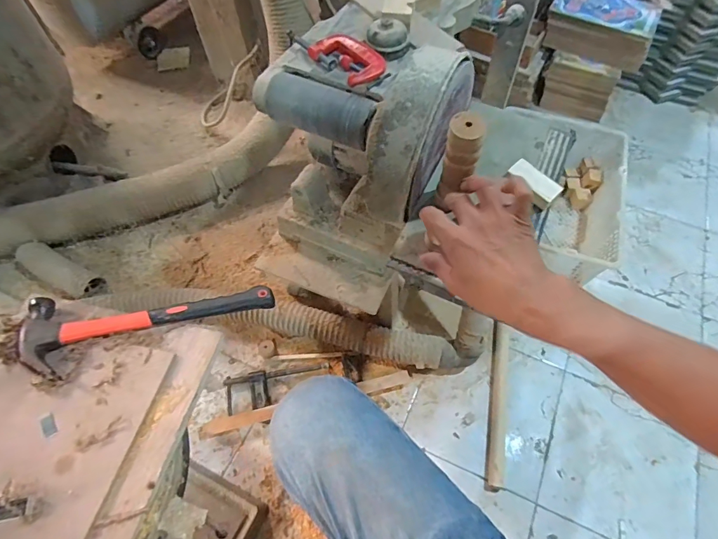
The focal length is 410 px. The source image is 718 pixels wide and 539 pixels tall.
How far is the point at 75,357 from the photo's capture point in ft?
1.547

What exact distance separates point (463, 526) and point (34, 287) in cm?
114.1

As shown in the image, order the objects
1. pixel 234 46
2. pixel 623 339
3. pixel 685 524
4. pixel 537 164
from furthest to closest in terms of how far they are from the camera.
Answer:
pixel 234 46 > pixel 685 524 > pixel 537 164 > pixel 623 339

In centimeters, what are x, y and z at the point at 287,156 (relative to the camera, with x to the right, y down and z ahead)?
(-21.6, -34.5, 126.5)

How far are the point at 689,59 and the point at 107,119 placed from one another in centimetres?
191.6

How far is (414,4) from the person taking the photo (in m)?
0.655

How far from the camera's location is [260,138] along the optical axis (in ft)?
3.846

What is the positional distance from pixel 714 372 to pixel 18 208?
1.352m

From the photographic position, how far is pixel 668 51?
4.295 feet

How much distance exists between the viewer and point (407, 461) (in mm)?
424

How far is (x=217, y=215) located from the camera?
1.176 meters

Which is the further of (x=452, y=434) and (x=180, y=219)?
(x=180, y=219)

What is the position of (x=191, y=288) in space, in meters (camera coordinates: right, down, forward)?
(-0.406, 0.047, 1.024)

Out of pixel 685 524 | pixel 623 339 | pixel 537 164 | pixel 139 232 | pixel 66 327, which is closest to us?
pixel 623 339

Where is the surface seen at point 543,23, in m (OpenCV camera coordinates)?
(0.596, -0.794, 1.288)

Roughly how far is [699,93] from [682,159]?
1.081 ft

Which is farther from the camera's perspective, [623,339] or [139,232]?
[139,232]

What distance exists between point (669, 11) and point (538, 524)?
1.580m

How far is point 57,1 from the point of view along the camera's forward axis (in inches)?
51.46

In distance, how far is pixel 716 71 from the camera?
128.1cm

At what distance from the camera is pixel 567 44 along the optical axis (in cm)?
127.8

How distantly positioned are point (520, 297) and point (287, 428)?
0.888ft

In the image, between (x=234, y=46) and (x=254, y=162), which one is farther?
(x=234, y=46)
